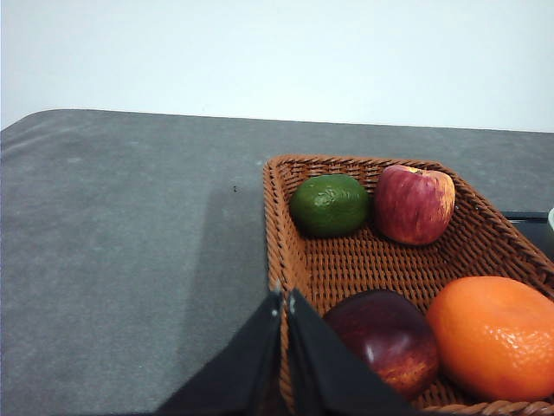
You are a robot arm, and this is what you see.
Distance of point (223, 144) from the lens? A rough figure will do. ~605 mm.
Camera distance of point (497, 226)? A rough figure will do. ~321 mm.
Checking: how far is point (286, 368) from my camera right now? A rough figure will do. ~184 mm.
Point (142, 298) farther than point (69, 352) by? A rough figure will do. ~48 mm.
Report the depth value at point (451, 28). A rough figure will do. ~663 mm.
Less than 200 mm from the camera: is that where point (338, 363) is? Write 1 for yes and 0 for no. 1
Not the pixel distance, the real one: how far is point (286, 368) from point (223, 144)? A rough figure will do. ~465 mm.
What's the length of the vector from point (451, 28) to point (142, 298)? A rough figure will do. ~644 mm.
